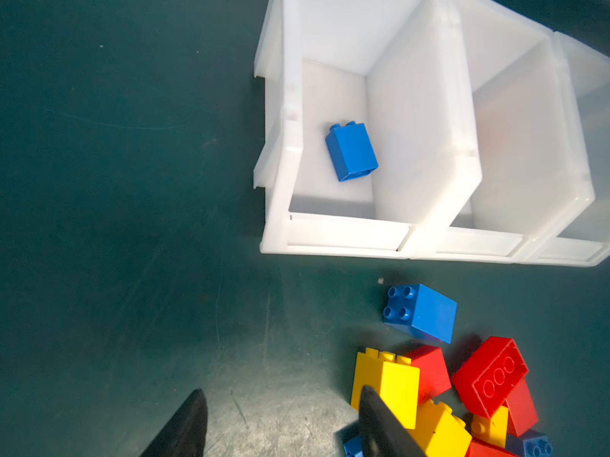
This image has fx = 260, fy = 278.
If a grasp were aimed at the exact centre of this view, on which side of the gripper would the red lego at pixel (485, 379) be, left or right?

Right.

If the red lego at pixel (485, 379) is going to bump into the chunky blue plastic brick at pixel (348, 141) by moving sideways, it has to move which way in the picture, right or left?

Left.

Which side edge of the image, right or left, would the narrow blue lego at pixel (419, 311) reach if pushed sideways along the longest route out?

Left.

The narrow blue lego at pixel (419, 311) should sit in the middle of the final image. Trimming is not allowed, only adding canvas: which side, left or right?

Right.

